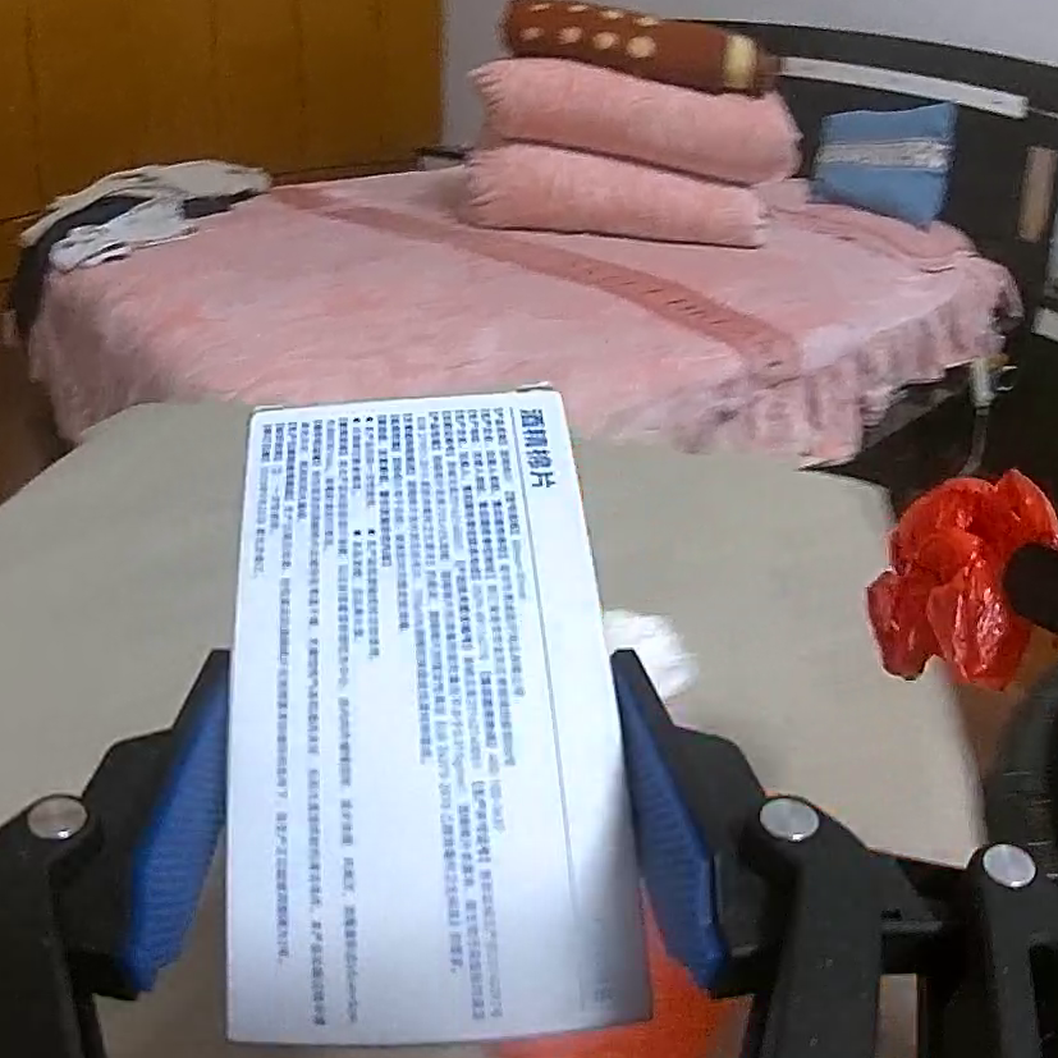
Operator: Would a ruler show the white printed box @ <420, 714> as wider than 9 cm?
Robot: no
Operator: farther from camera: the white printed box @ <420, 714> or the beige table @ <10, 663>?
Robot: the beige table
